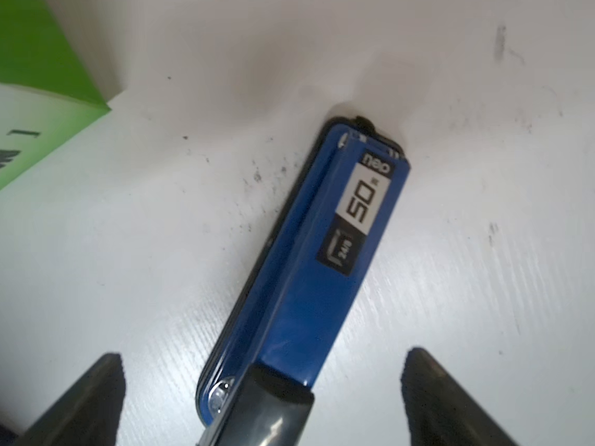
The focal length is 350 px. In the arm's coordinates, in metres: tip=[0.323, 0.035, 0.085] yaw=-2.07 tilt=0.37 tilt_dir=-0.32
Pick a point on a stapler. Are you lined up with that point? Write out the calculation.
Stapler: at (321, 248)
Going straight down, the gripper lands at: (264, 311)
Error right in the image: about 0.020 m
Error up in the image: about 0.022 m
Image right, in the arm's axes = (cos(yaw), sin(yaw)) = (cos(-2.07), sin(-2.07)) = (-0.479, -0.878)
Image up, in the arm's axes = (-sin(yaw), cos(yaw)) = (0.878, -0.479)
Move = error right * image right + error up * image up = 0.020 * (-0.479, -0.878) + 0.022 * (0.878, -0.479) = (0.010, -0.028) m
Goal = tip + move = (0.323, 0.035) + (0.010, -0.028) = (0.333, 0.007) m
Distance to move = sqrt(0.010^2 + (-0.028)^2) = 0.030 m
Lined up (within 0.02 m)? 0.030 >= 0.02, so no
